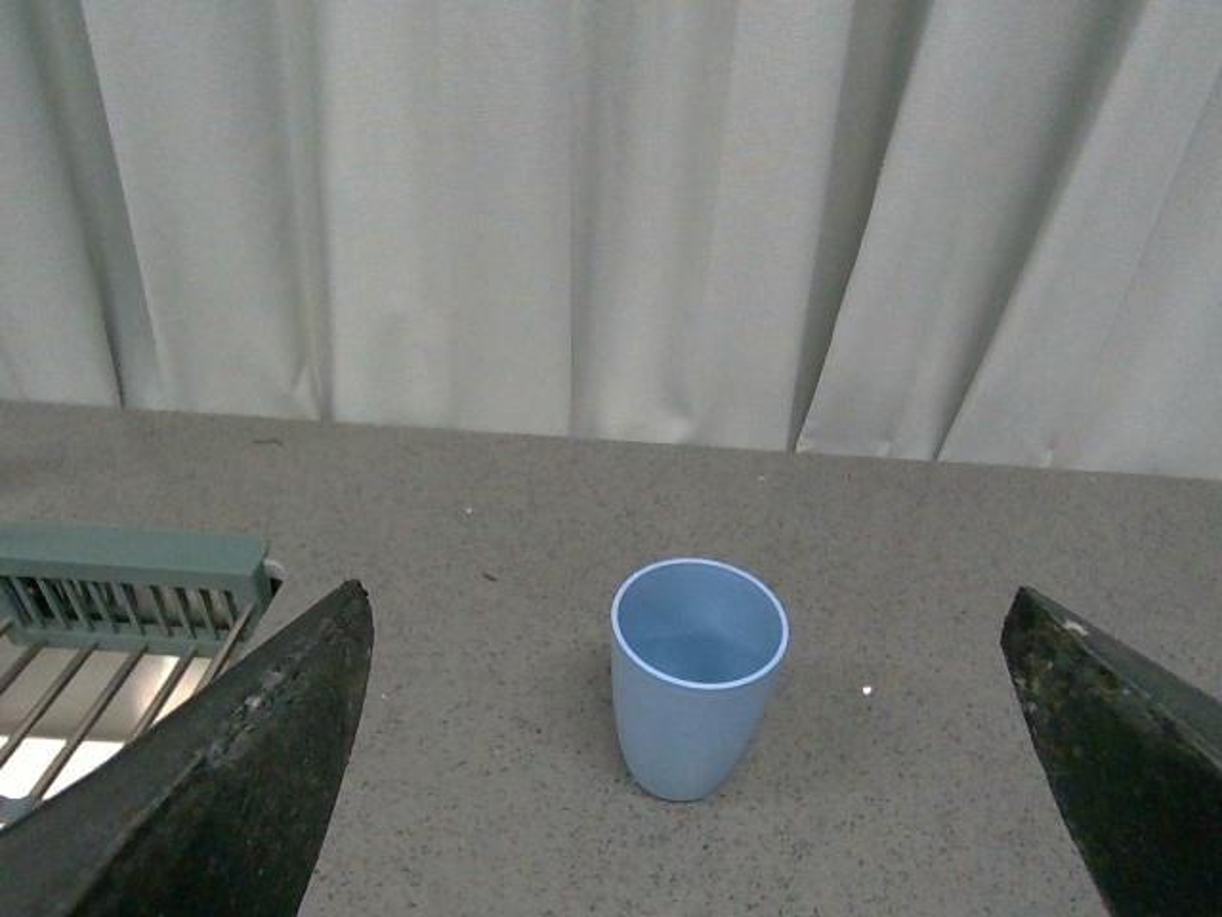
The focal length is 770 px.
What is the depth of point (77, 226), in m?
0.583
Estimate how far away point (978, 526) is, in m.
0.592
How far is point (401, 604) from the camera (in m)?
0.484
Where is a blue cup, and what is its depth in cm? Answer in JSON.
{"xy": [701, 629], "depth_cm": 39.2}
